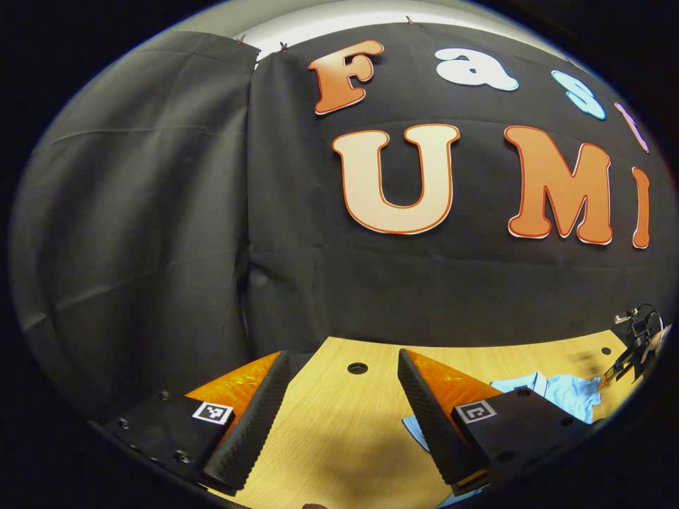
Query: Depth reading at the spot at pixel (177, 360) in centimetres?
Result: The spot at pixel (177, 360) has a depth from the camera of 44.1 centimetres.
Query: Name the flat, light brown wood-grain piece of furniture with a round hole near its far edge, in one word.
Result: Table
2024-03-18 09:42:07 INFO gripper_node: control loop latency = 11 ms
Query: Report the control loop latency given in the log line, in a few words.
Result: 11 ms
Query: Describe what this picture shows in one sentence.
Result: A fisheye view from a gripper with two black and orange fingers shows a wooden table with blue cloth on it, in front of a black backdrop decorated with large colourful letters.
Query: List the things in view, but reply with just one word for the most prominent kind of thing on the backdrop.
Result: Letters
Query: Which lies at the greater depth: the black cloth wall seen at (175, 233) or the spot at pixel (392, 296)?
Result: In this photo, of the black cloth wall seen at (175, 233) and the spot at pixel (392, 296), the more distant one is the spot at pixel (392, 296).
Query: Camera-to-spot at pixel (524, 242) range in centimetres?
Result: The distance between the lens and the spot at pixel (524, 242) is 40.5 centimetres.
